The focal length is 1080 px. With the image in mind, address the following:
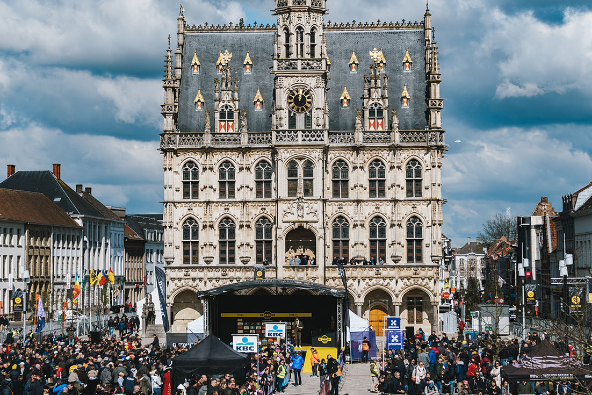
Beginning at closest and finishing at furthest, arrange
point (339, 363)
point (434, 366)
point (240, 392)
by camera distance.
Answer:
point (240, 392) → point (434, 366) → point (339, 363)

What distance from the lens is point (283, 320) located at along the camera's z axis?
217ft

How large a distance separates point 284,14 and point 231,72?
5982mm

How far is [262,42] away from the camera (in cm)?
7639

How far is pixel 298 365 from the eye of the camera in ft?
145

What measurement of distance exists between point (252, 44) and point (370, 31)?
27.9 feet

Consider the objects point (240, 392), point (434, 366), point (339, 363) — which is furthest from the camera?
point (339, 363)

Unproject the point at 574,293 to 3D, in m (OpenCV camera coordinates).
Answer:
(13.32, 4.60, 51.91)

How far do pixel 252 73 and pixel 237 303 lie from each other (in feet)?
56.9

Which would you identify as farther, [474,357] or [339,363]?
[339,363]

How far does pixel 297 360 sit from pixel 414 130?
103 feet

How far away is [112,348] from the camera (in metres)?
44.9

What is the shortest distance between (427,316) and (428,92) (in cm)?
1511

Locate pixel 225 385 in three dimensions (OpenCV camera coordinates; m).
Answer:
(-2.00, 5.37, 30.82)

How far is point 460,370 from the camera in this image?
120ft

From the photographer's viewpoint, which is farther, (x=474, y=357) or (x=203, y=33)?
(x=203, y=33)

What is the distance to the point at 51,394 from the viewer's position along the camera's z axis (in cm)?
3086

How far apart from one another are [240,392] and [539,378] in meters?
8.18

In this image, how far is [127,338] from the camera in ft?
178

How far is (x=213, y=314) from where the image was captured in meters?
66.1

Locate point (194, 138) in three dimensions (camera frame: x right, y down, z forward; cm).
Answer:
(-683, -393, 7209)

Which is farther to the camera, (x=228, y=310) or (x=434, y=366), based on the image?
(x=228, y=310)

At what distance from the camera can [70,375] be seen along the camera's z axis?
32609mm
